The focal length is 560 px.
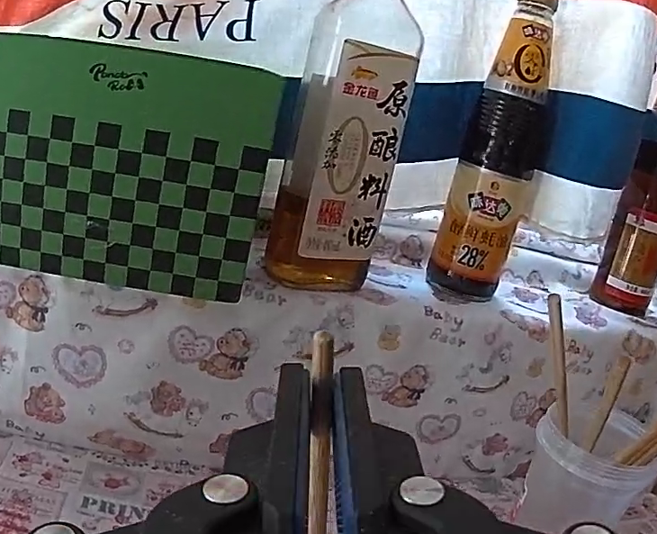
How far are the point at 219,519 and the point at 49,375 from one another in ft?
1.006

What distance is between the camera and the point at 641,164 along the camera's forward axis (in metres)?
0.447

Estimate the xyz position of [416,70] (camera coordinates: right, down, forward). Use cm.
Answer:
(5.7, -12.6, 33.8)

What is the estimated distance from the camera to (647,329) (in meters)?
0.443

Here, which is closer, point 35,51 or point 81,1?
point 35,51

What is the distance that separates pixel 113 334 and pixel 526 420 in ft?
1.064

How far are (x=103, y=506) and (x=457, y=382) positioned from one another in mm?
263

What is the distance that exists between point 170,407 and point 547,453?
0.252 metres

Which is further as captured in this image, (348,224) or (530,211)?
(530,211)

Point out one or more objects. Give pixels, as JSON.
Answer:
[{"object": "clear plastic cup", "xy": [581, 479]}]

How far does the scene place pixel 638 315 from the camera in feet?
1.539

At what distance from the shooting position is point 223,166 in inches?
11.32

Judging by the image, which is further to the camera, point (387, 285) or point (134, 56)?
point (387, 285)

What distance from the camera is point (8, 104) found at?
0.822ft

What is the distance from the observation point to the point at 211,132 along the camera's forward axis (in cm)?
28.0

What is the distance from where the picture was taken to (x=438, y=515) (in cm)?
7.3

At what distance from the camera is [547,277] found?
51.2 centimetres

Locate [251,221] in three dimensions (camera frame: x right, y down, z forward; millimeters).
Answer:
(-42, -25, 303)
